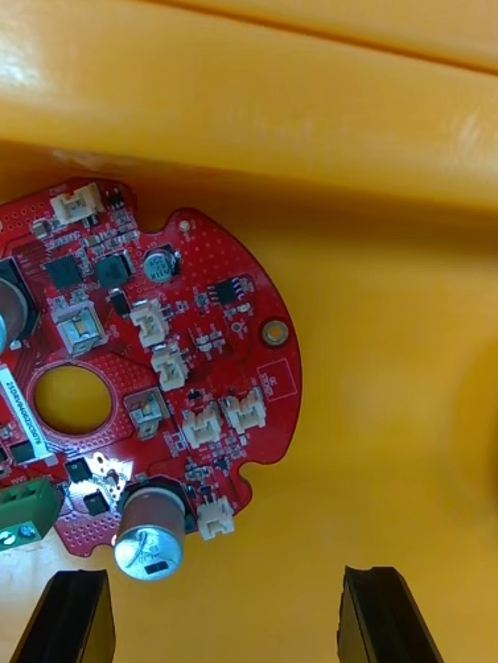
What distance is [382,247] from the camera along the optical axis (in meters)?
0.134

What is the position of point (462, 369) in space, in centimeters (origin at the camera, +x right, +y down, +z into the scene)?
(6.2, 1.1, 15.2)

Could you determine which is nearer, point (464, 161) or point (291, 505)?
point (464, 161)

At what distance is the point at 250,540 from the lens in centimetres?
15.2

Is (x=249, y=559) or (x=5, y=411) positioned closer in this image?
(x=5, y=411)

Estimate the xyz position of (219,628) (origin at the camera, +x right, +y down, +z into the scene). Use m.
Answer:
(-0.009, 0.093, 0.160)

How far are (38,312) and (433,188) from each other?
8.4cm

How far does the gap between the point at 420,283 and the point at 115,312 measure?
8.0cm

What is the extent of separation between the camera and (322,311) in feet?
0.445

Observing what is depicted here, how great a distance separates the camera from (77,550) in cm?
13.5

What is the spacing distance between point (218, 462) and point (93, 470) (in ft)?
0.102

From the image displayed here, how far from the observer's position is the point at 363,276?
0.135 metres

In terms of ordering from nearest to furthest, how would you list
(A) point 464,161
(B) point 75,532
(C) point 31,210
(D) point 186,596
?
(A) point 464,161 < (C) point 31,210 < (B) point 75,532 < (D) point 186,596

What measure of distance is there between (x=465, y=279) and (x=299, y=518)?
0.083m

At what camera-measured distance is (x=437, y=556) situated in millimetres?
173

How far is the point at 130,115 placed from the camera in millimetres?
54

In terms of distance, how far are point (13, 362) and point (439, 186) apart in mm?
95

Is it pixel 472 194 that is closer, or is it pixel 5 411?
pixel 472 194

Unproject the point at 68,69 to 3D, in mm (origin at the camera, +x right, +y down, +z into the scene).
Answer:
(-18, -26, 52)

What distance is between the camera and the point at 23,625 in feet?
0.472

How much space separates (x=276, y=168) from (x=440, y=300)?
0.097 m

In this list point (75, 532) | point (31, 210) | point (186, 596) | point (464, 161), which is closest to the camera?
point (464, 161)

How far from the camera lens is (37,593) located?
0.142m
